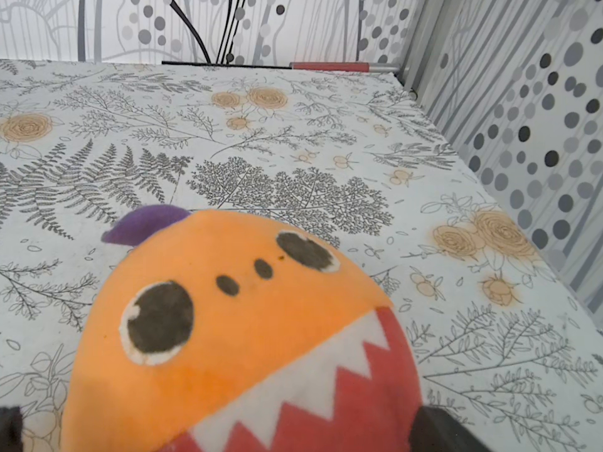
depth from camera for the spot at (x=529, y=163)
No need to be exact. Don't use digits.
three hundred ninety-eight millimetres

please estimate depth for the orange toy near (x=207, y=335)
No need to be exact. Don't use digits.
one hundred thirteen millimetres

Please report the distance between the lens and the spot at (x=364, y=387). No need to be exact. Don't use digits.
one hundred sixteen millimetres

